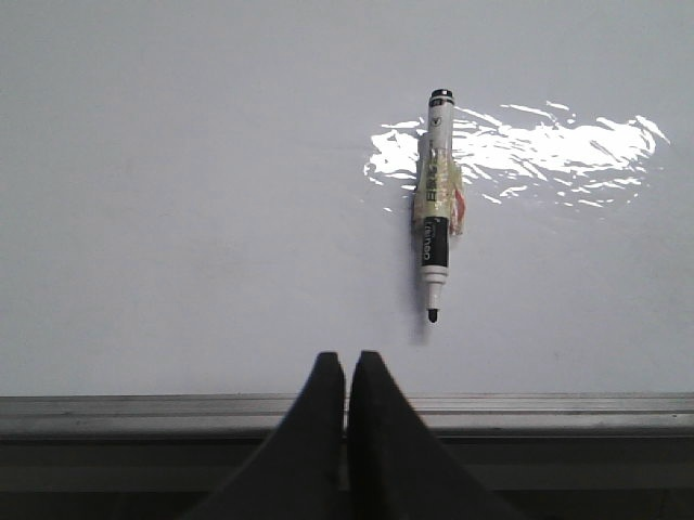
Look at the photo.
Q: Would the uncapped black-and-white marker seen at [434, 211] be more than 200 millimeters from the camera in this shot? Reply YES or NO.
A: YES
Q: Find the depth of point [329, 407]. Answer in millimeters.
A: I'd say 88 millimeters.
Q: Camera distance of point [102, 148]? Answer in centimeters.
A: Looks like 32.8 centimeters.
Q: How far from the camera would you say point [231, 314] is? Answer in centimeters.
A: Somewhere near 29.7 centimeters.
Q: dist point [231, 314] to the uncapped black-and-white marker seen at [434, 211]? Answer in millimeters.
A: I get 126 millimeters.
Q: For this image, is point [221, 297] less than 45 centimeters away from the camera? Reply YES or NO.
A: YES
